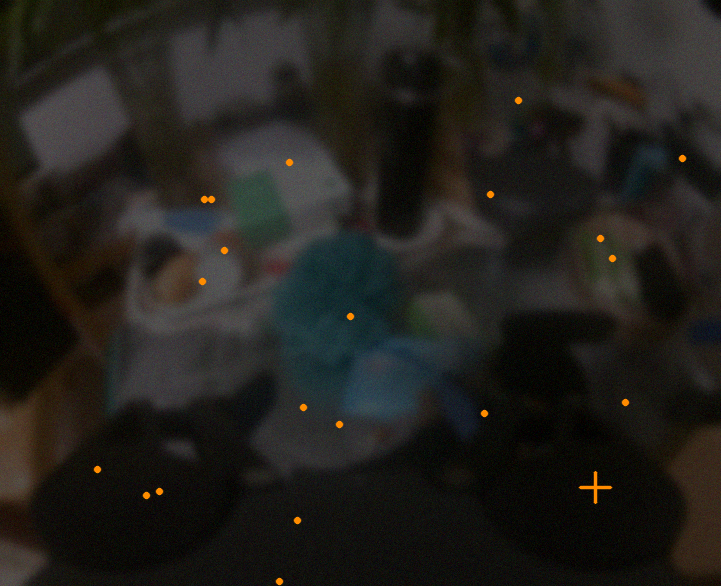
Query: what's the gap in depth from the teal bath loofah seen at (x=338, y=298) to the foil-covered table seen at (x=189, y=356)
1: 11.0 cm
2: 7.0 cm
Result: 2
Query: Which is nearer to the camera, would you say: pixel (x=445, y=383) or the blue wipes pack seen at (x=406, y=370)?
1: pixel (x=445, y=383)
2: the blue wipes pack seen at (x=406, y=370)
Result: 1
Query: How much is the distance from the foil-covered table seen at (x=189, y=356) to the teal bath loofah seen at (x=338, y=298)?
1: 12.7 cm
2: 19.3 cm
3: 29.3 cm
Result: 2
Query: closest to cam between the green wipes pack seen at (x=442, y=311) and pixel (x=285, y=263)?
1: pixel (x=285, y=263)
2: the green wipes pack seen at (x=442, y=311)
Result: 2
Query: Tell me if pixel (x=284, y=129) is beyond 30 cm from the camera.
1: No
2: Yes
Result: 2
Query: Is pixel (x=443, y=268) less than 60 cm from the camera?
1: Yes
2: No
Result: 1
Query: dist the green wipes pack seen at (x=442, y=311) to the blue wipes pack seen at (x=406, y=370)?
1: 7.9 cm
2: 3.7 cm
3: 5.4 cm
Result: 1
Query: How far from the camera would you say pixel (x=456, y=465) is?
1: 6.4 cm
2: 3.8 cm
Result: 1
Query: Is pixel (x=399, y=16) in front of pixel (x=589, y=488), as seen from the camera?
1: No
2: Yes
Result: 1
